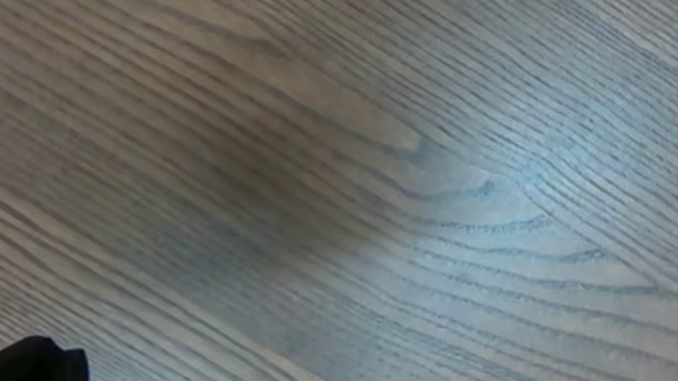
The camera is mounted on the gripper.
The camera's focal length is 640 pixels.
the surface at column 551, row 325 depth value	30.0 cm
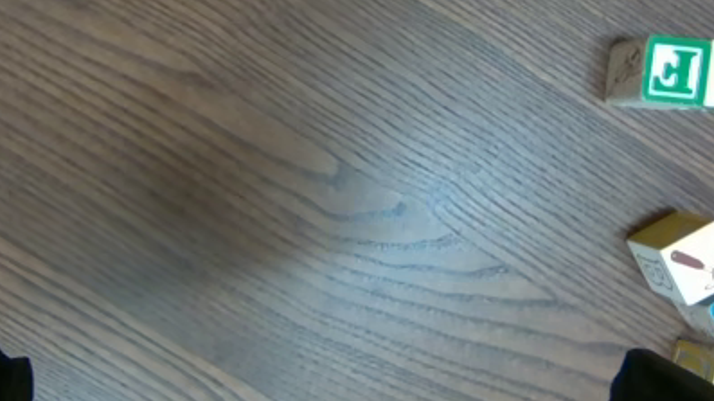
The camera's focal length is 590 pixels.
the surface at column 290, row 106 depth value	29.0 cm
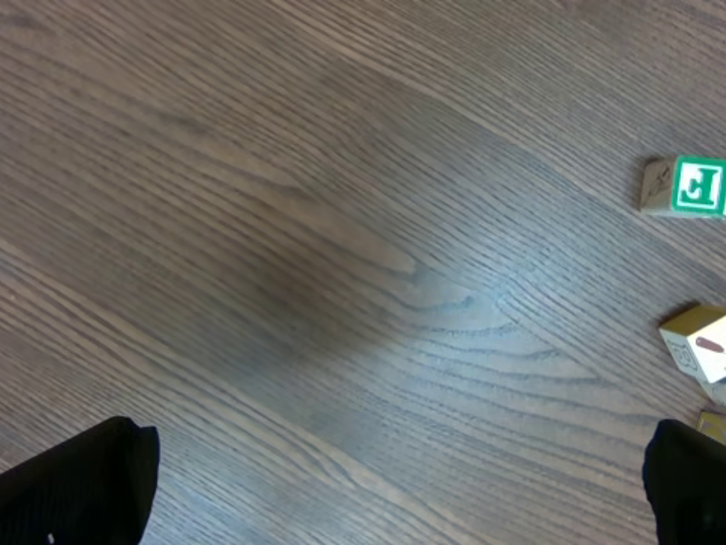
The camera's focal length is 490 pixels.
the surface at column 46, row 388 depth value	30.3 cm
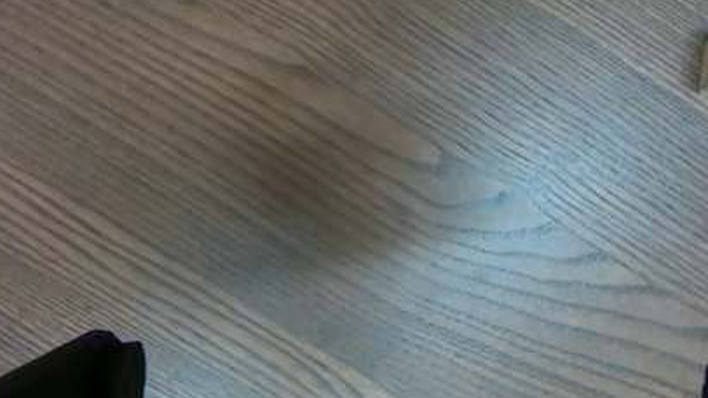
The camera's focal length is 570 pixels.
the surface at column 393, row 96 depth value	29.0 cm
